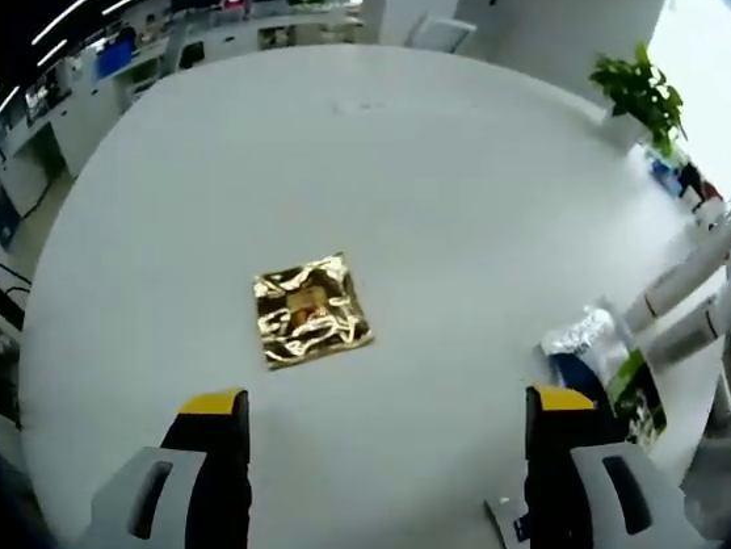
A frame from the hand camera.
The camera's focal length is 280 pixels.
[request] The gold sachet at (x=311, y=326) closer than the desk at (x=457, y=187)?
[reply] Yes
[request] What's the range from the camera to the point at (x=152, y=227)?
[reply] 194 mm
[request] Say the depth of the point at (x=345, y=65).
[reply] 479 mm
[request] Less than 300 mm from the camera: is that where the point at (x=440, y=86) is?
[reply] No
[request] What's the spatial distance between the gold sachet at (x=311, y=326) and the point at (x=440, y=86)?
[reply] 525 mm
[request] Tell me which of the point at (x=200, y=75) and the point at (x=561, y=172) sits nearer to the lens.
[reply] The point at (x=561, y=172)
